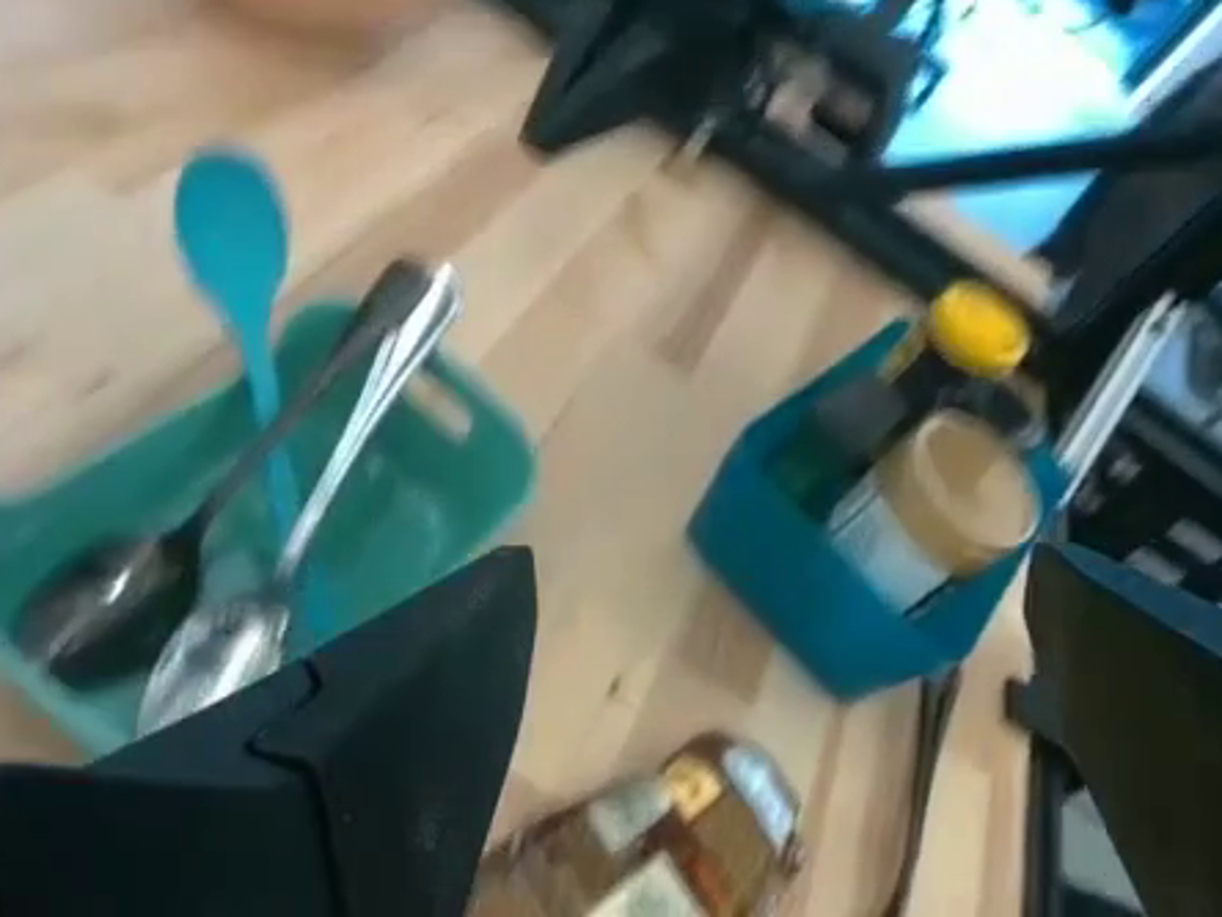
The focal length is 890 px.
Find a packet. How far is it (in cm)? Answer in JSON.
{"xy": [667, 835], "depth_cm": 29.5}
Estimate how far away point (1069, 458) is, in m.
0.56
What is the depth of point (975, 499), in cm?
33.4
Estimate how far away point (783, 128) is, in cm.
64.6
